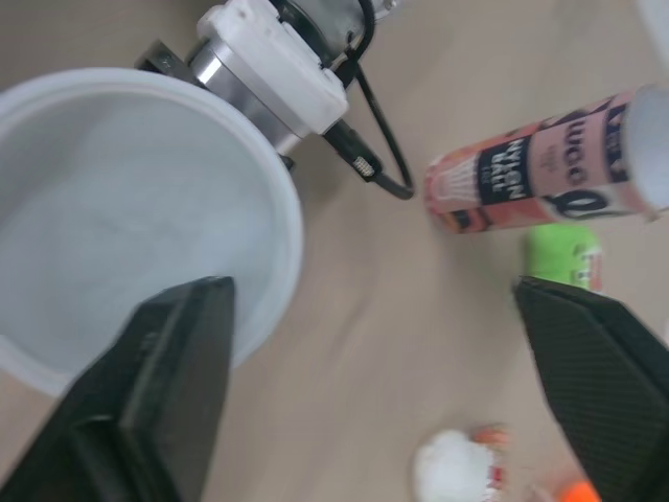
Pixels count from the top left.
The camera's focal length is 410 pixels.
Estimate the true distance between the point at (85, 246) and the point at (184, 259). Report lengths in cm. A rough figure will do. Best guess: 2 cm.
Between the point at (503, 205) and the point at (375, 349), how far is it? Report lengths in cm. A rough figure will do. The distance is about 13 cm.
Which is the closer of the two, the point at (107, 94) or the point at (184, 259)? The point at (107, 94), I think.
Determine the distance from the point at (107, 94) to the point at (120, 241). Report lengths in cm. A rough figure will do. About 4 cm apart.
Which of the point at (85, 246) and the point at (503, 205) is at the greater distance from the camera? That would be the point at (503, 205).
